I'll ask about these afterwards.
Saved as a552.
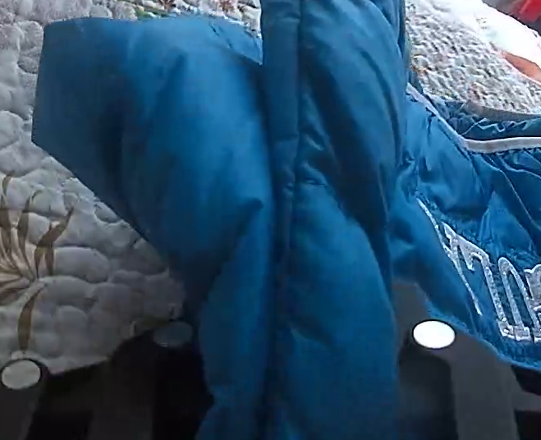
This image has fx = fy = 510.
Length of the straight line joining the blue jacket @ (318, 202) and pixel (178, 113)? About 3.3 cm
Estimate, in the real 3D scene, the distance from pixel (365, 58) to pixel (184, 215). About 5.0 cm
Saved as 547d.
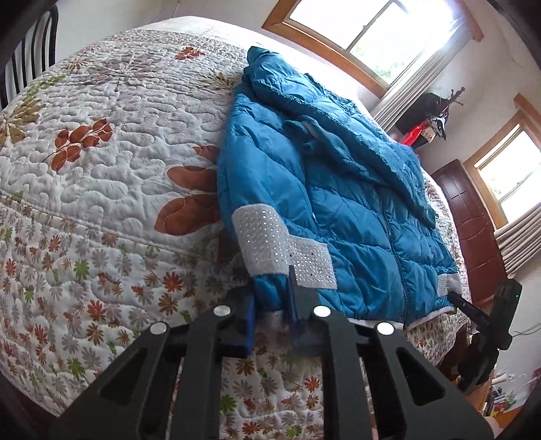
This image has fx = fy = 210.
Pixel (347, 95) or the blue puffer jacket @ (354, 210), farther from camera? Pixel (347, 95)
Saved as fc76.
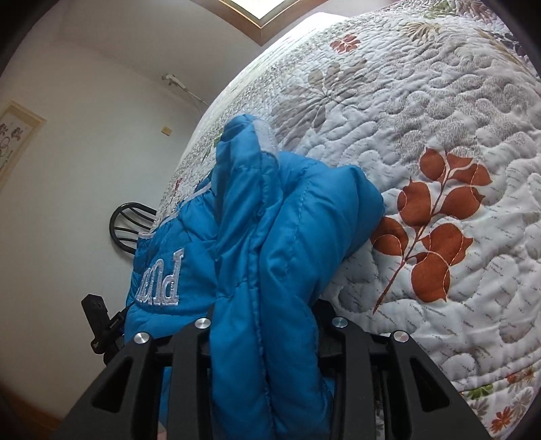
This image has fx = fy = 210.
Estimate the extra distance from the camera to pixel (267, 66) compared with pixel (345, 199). About 42.8 cm
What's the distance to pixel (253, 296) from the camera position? About 7.7 cm
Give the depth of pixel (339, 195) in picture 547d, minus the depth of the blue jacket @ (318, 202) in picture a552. 13.5 cm
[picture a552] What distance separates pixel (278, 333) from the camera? About 8.1 cm
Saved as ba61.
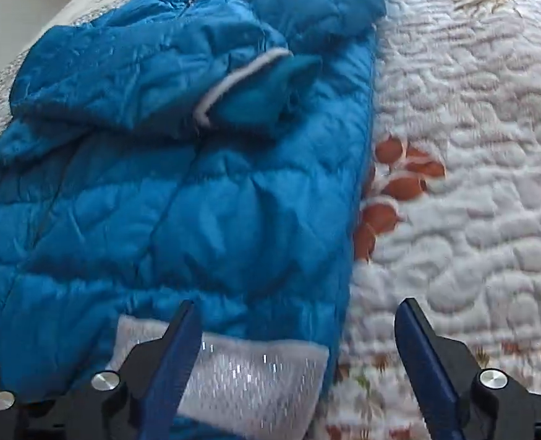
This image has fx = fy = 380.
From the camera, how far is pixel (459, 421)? About 6.3 cm
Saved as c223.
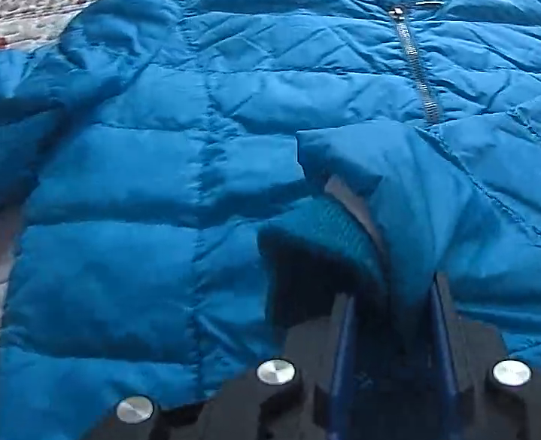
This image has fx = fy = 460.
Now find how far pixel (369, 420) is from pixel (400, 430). About 1.2 cm
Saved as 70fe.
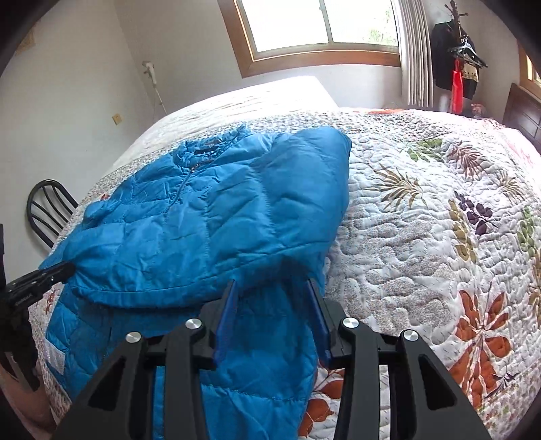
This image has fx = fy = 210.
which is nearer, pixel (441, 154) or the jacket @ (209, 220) The jacket @ (209, 220)
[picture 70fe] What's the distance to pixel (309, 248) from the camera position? About 13.7 cm
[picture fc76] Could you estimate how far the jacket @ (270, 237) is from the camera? About 8.3 cm
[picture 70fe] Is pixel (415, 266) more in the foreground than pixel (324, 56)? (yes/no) Yes
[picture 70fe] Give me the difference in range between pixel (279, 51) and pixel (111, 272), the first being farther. About 113.4 cm
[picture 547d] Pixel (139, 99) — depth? About 18.5 cm
